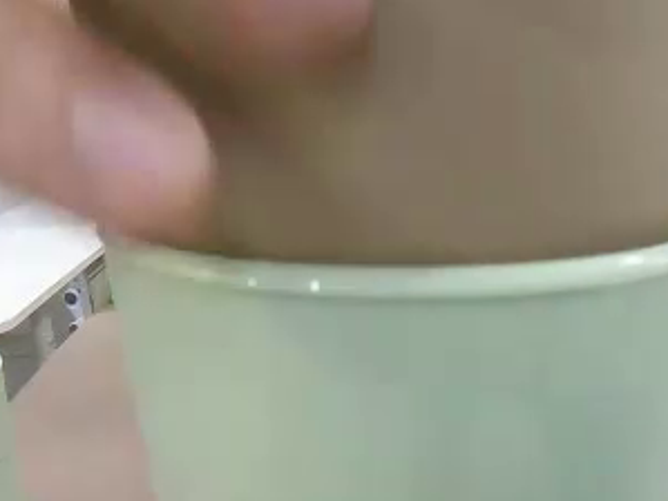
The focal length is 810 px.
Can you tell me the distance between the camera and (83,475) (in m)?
0.634

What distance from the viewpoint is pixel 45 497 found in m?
0.598

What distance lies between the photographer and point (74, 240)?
4.919ft

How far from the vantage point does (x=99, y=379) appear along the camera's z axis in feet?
2.702

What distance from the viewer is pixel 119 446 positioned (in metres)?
0.680

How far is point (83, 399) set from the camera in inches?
30.61

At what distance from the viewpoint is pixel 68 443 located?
2.248 ft

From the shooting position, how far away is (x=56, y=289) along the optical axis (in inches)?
48.65

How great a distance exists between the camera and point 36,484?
2.027ft
